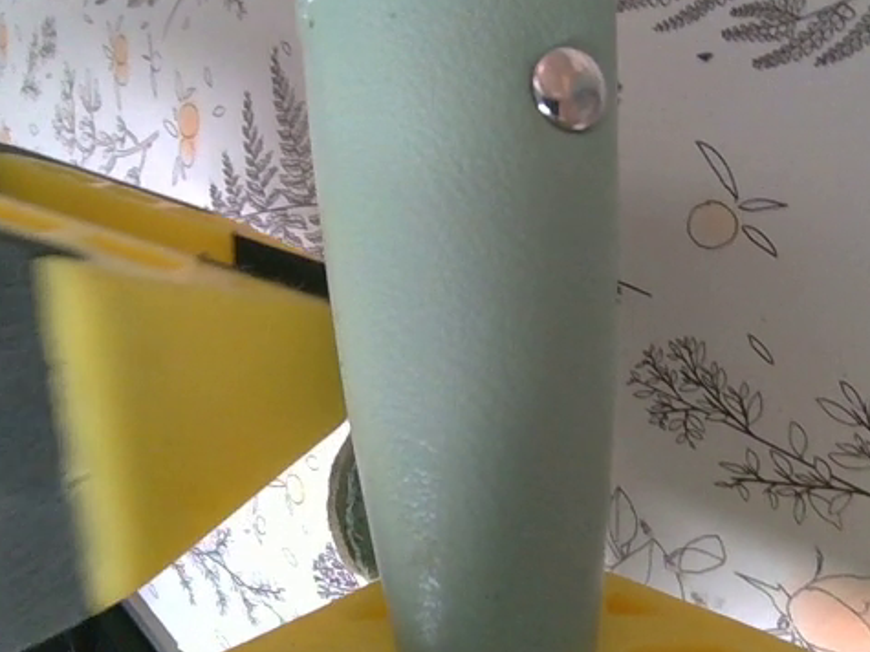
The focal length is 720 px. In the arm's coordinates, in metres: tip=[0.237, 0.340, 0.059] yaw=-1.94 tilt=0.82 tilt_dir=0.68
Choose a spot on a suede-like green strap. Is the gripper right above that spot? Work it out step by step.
Suede-like green strap: at (471, 211)
Spot straight below the gripper: (671, 521)
Offset right in the image: about 0.025 m (measured parallel to the ground, though from here the point appears left of the landing spot)
Offset up in the image: about 0.047 m
Image right, in the arm's axes = (cos(yaw), sin(yaw)) = (cos(-1.94), sin(-1.94)) = (-0.361, -0.933)
Image up, in the arm's axes = (-sin(yaw), cos(yaw)) = (0.933, -0.361)
Move = offset right * image right + offset up * image up = 0.025 * (-0.361, -0.933) + 0.047 * (0.933, -0.361) = (0.035, -0.040) m
Target = tip + move = (0.237, 0.340) + (0.035, -0.040) = (0.272, 0.300) m
Length of the move = sqrt(0.035^2 + (-0.040)^2) = 0.053 m
Lined up (within 0.02 m)? 0.053 >= 0.02, so no
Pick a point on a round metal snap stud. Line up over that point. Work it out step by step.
Round metal snap stud: at (568, 86)
Spot straight below the gripper: (671, 521)
Offset right in the image: about 0.029 m (measured parallel to the ground, though from here the point appears left of the landing spot)
Offset up in the image: about 0.056 m
Image right, in the arm's axes = (cos(yaw), sin(yaw)) = (cos(-1.94), sin(-1.94)) = (-0.361, -0.933)
Image up, in the arm's axes = (-sin(yaw), cos(yaw)) = (0.933, -0.361)
Move = offset right * image right + offset up * image up = 0.029 * (-0.361, -0.933) + 0.056 * (0.933, -0.361) = (0.042, -0.047) m
Target = tip + move = (0.237, 0.340) + (0.042, -0.047) = (0.279, 0.293) m
Length of the move = sqrt(0.042^2 + (-0.047)^2) = 0.063 m
Lined up already (within 0.02 m)? 0.063 >= 0.02, so no
